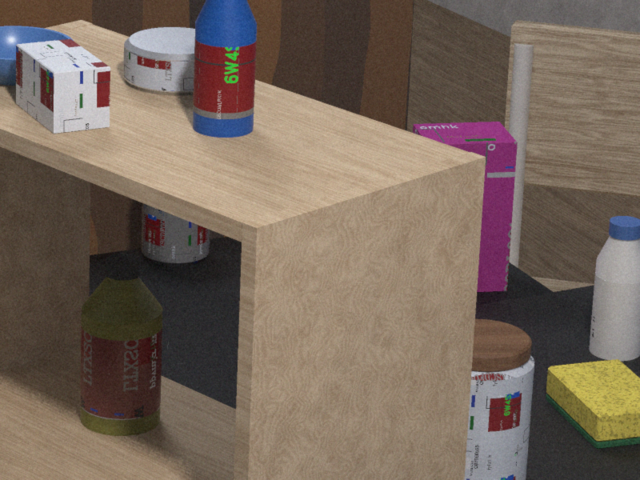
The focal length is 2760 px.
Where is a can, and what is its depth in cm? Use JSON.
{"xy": [161, 61], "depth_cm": 221.6}
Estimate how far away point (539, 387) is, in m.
2.50
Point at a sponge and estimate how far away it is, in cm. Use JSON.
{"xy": [598, 401], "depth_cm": 239.4}
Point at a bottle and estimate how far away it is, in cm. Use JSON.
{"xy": [121, 353], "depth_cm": 230.4}
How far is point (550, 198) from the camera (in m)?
5.79
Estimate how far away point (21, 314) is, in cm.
244.6
